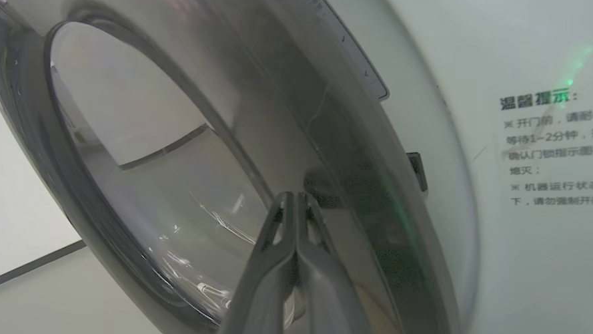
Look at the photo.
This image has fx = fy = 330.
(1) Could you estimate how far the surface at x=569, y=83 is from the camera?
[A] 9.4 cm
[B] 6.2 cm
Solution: [A]
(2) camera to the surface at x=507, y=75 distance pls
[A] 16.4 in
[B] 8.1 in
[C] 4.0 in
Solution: [C]
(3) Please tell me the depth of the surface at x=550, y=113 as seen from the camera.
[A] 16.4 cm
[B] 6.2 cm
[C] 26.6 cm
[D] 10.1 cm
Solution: [D]
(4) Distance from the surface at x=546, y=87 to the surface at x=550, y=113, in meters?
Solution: 0.008 m
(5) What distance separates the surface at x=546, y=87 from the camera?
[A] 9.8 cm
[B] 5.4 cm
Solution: [A]
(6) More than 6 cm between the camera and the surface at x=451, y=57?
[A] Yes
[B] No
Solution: [A]
